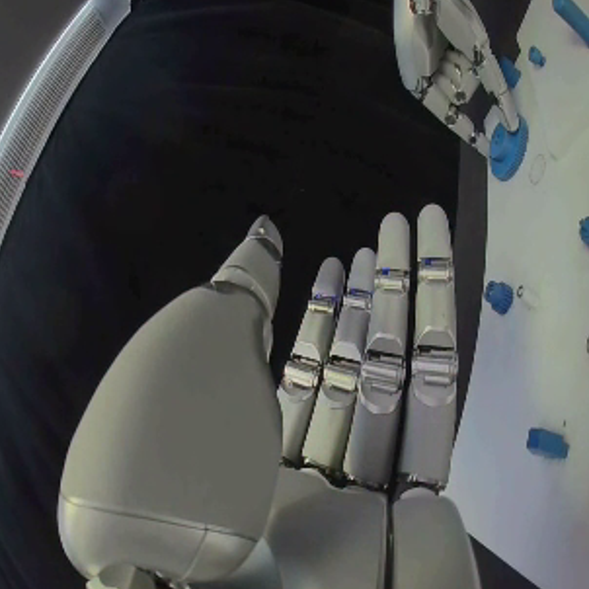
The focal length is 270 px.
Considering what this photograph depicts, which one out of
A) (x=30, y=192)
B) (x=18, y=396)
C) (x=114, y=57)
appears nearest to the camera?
(x=18, y=396)

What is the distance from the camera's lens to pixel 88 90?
845 mm

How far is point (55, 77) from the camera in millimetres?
769

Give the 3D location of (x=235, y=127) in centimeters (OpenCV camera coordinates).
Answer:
(-15.9, -38.8, 69.4)

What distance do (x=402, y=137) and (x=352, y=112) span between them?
0.150 metres

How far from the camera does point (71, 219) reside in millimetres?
664

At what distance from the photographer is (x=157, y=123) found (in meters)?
0.728

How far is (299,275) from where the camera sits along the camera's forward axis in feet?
1.890

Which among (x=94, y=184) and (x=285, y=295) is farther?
(x=94, y=184)

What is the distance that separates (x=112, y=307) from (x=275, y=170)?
51.7cm

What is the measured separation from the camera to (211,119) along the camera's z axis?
0.709 metres

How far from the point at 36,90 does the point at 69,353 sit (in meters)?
1.096

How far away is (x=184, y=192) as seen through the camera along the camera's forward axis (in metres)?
0.650

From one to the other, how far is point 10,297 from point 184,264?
2.568 ft

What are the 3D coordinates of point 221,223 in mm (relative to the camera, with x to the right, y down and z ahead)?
(-176, -141, 620)

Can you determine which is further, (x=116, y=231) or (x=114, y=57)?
(x=114, y=57)

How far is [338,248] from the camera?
58.6 cm

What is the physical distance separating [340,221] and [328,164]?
0.437ft

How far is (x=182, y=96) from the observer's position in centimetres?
75.0

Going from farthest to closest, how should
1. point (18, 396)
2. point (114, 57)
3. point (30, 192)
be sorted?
point (114, 57) → point (30, 192) → point (18, 396)

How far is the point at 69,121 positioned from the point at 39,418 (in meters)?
1.021

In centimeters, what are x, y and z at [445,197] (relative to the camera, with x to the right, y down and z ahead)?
(38.1, -19.2, 59.8)

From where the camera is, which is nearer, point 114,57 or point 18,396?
point 18,396
